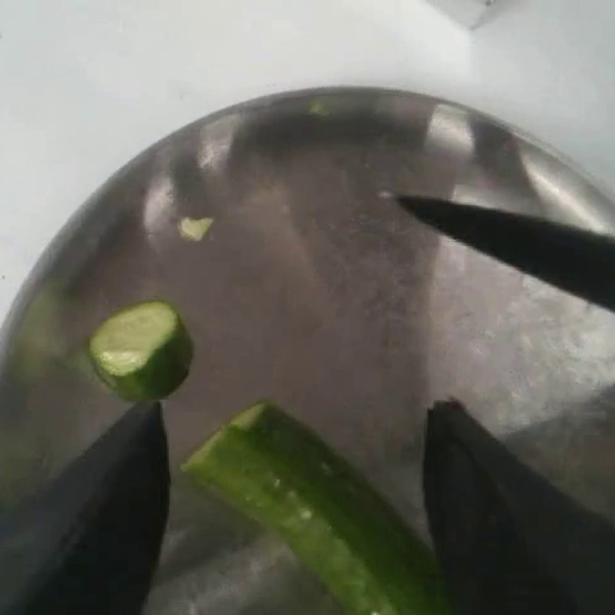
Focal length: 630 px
The distance from the camera to the small cut slice is 6.8 inches.
A gripper closing on the small cut slice needs an opening of about 1.1 inches.
